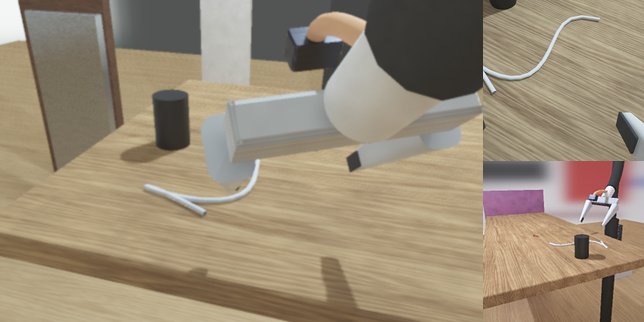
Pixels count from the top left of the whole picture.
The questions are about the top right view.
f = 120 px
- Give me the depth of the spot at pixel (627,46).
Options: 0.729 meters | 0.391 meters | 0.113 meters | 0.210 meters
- 0.210 meters
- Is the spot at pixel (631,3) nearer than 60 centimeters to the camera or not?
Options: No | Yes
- Yes
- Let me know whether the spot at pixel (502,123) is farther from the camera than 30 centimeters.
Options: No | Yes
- No
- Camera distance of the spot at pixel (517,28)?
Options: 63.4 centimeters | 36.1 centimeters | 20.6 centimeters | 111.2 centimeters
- 20.6 centimeters
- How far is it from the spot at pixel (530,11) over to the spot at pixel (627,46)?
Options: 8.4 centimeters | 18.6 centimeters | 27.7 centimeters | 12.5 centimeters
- 18.6 centimeters
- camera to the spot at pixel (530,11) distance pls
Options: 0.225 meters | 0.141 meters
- 0.225 meters
